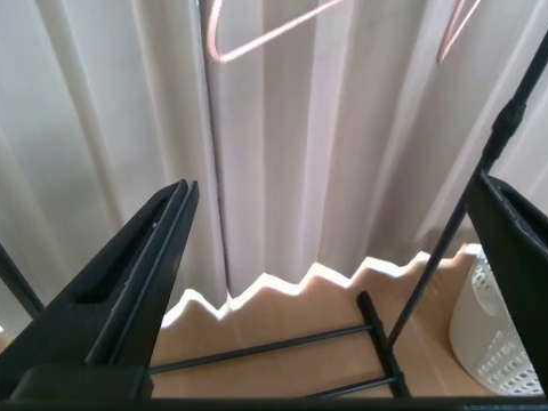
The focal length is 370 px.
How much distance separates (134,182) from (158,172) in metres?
0.054

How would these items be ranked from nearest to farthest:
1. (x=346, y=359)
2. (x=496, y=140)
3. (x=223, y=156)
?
(x=496, y=140) < (x=223, y=156) < (x=346, y=359)

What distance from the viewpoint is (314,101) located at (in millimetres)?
793

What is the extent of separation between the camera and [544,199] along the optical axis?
1223 millimetres

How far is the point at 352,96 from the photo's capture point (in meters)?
0.816

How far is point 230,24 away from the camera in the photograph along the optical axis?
644mm

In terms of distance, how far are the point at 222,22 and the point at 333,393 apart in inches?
37.67

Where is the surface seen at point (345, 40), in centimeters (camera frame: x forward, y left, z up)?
(71.3, -13.9, 32.2)

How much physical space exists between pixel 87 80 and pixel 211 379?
83.0 centimetres

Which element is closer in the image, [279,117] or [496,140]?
[496,140]

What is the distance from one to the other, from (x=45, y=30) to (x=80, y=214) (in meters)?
0.411

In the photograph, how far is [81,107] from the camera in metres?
0.705

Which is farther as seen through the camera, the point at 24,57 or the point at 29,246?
the point at 29,246

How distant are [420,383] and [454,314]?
0.228 m

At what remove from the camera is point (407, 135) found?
0.939 m

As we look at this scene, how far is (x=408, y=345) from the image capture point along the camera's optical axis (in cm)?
114.0

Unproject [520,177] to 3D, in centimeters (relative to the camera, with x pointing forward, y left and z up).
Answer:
(111.2, -77.7, 8.9)

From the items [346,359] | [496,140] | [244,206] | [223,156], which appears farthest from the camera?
[346,359]

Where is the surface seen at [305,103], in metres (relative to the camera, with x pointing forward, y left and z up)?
(0.782, -0.066, 0.216)

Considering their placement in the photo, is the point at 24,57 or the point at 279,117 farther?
the point at 279,117

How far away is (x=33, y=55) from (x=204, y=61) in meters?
0.272

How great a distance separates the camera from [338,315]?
47.93 inches

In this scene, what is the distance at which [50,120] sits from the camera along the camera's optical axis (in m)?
0.715
